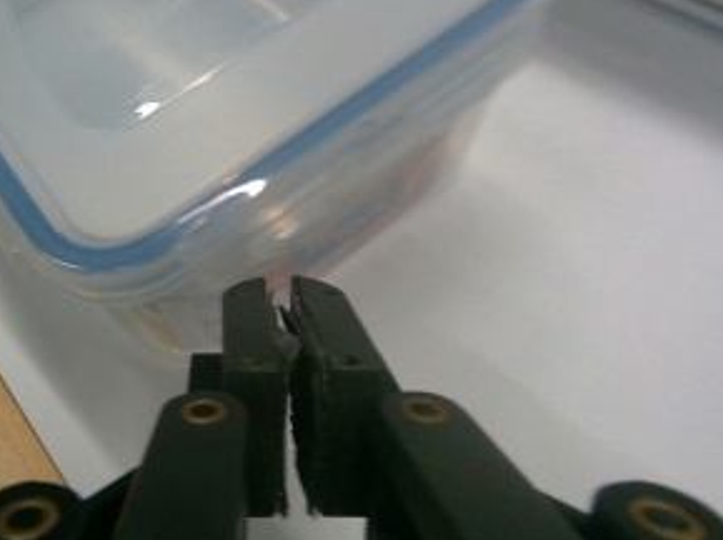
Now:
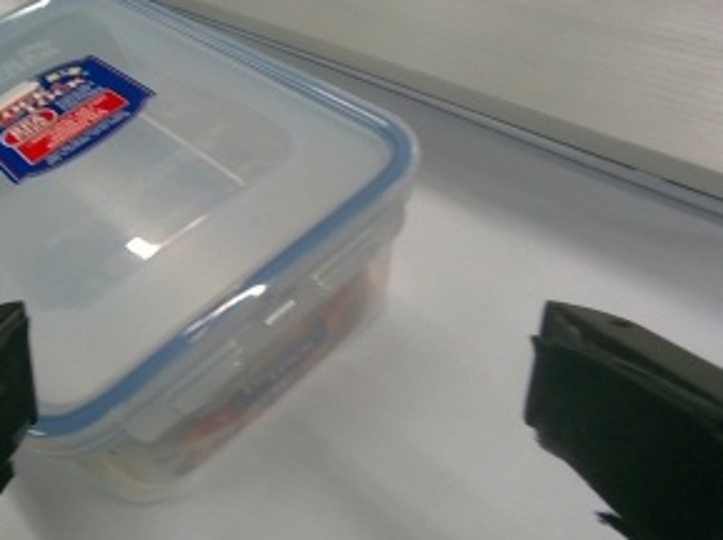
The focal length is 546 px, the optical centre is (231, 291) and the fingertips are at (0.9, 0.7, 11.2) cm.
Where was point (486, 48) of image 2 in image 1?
out of view
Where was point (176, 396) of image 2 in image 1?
[247, 238]
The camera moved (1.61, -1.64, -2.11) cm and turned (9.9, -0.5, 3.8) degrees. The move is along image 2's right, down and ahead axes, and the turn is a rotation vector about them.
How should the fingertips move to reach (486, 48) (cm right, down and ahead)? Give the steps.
Match in image 1: out of view, so can't triangulate
Depth: about 23.9 cm
Right of the camera: about 11.3 cm
Down from the camera: about -10.8 cm
Offset = (right, down, depth) - fingertips = (11.3, -10.8, 23.9) - (0.9, 0.7, 11.2) = (10.4, -11.5, 12.7) cm
Would the fingertips close on that exact spot? no
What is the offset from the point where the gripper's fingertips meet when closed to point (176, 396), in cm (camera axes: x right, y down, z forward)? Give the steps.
Match in image 1: (247, 238)
Lens distortion: small
With the camera's turn undone = (247, 238) rotated by (-9.9, 0.5, -3.8) degrees = (251, 331)
Shift in x = 251 - 176 = 75 px
Pixels from centre = 251 - 231 = 20 px
Depth = (focal length * move right - pixels from centre * move ahead) / shift = (546 * 1.61 - 20 * (-2.11)) / 75 = (879.06 - (-42.2)) / 75 = 921.26 / 75 = 12.3 cm
Right of the camera = (x - centre x) * depth / focal length = (176 - 231) * 12.3 / 546 = -1.2 cm
Down from the camera = (y - centre y) * depth / focal length = (396 - 291) * 12.3 / 546 = 2.4 cm
Offset = (right, down, depth) - fingertips = (-1.2, 2.4, 12.3) - (0.9, 0.7, 11.2) = (-2.1, 1.7, 1.1) cm
Would the fingertips close on that exact spot? no
